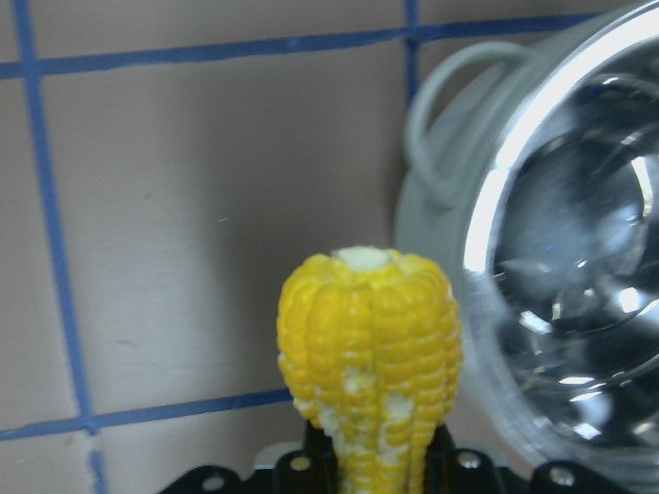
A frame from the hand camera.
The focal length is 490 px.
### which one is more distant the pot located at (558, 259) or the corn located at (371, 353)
pot

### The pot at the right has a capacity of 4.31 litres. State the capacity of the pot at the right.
The pot has a capacity of 4.31 litres.

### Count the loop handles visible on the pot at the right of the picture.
There is one loop handle visible on the pot.

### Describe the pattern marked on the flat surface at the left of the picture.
The surface is marked with blue lines that form a grid.

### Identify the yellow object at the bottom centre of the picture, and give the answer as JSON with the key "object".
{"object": "corn cob"}

